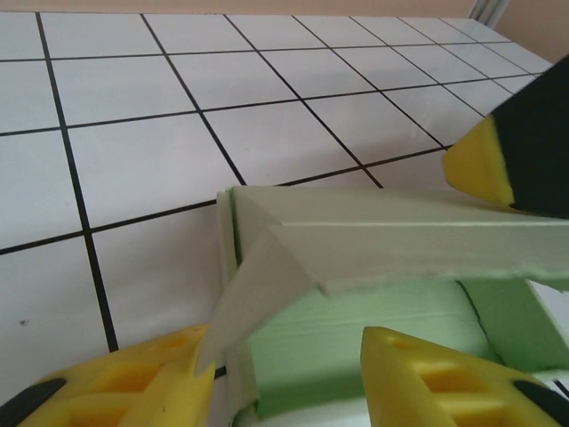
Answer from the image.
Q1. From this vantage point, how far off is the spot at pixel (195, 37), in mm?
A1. 380

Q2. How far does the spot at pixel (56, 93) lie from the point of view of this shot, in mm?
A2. 272

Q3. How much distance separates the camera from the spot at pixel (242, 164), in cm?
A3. 25.7

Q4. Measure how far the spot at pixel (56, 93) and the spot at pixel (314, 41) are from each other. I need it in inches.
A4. 11.7

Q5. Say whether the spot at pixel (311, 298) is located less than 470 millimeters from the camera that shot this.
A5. yes

